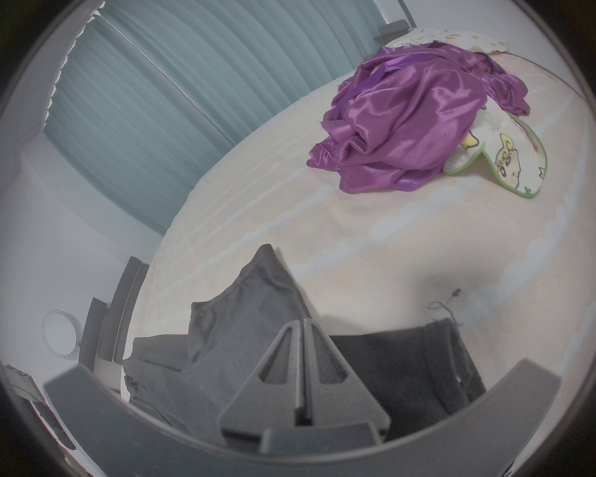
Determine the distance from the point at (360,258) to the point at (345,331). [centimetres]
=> 5.1 centimetres.
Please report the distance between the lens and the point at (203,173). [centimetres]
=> 140.5 centimetres.
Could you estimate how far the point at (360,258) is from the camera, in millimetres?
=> 111 millimetres.
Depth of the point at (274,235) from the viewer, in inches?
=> 7.0 inches.
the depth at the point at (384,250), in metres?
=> 0.104 metres.
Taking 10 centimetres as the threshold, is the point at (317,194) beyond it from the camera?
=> Yes.
